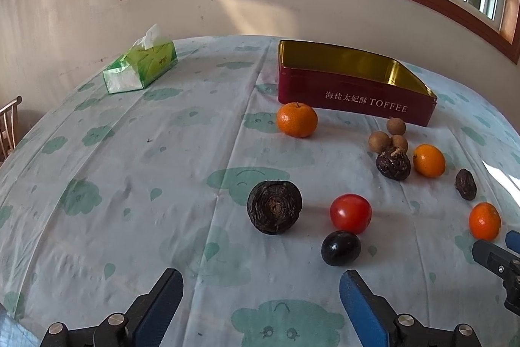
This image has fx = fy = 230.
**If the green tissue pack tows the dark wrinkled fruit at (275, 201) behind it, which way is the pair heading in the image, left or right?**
left

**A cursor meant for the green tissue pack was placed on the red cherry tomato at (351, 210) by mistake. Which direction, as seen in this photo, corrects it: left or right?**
left

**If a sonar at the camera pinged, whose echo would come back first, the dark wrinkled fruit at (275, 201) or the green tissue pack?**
the dark wrinkled fruit

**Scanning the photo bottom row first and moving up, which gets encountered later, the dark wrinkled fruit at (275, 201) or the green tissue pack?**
the green tissue pack

